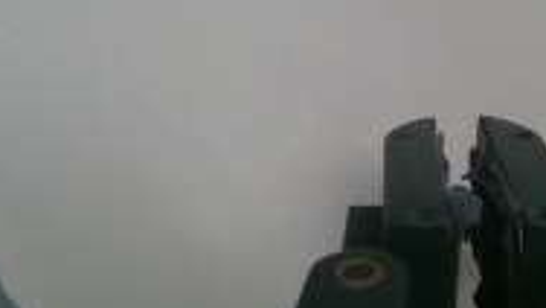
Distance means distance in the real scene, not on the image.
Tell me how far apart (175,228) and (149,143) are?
20mm

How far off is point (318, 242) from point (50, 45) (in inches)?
3.06

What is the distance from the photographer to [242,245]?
130 mm

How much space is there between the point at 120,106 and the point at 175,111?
1.3cm

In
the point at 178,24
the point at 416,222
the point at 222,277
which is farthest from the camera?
the point at 178,24

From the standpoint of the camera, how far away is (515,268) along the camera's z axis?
7.7 cm

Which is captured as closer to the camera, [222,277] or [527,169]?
[527,169]

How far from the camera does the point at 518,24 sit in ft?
0.430

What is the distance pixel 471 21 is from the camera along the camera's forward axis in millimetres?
134

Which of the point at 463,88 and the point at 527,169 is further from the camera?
the point at 463,88

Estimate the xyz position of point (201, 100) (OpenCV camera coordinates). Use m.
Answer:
(-0.015, -0.012, 0.142)

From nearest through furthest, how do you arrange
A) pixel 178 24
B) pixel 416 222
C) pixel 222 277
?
pixel 416 222 → pixel 222 277 → pixel 178 24

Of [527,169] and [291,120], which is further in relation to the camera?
[291,120]

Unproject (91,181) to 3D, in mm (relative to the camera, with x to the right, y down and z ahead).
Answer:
(-37, 6, 142)

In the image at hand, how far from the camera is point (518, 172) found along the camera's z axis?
84 mm

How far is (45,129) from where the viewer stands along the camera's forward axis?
0.148 metres

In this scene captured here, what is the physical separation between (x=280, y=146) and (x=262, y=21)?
0.030m

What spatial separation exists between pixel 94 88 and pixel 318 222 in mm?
59

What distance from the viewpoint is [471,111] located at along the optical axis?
128 mm

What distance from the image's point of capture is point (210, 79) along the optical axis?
0.471 feet

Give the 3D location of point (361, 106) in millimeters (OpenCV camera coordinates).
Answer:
(19, -10, 134)

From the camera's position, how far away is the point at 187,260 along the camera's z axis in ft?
0.432

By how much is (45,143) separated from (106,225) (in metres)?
0.024
